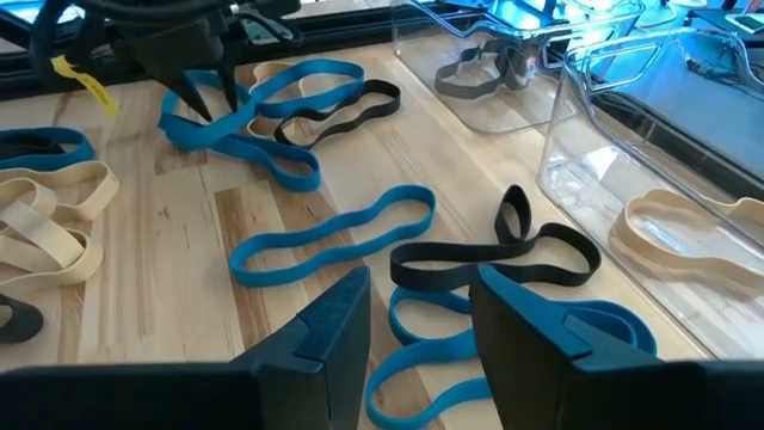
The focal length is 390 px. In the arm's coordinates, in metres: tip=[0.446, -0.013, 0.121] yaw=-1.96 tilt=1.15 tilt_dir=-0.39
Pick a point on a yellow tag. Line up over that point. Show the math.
Yellow tag: at (62, 67)
Going straight down, the gripper lands at: (406, 428)
Error right in the picture ≈ -0.226 m
Error up in the picture ≈ 0.181 m
Picture right, in the arm's axes = (cos(yaw), sin(yaw)) = (cos(-1.96), sin(-1.96)) = (-0.379, -0.925)
Picture up, in the arm's axes = (-sin(yaw), cos(yaw)) = (0.925, -0.379)
Move = error right × picture right + error up × picture up = -0.226 × (-0.379, -0.925) + 0.181 × (0.925, -0.379) = (0.253, 0.140) m
Goal = tip + move = (0.446, -0.013) + (0.253, 0.140) = (0.699, 0.127) m
Length of the move = √(0.253² + 0.140²) = 0.289 m
Lined up before the move (within 0.02 m)? 0.289 ≥ 0.02, so no
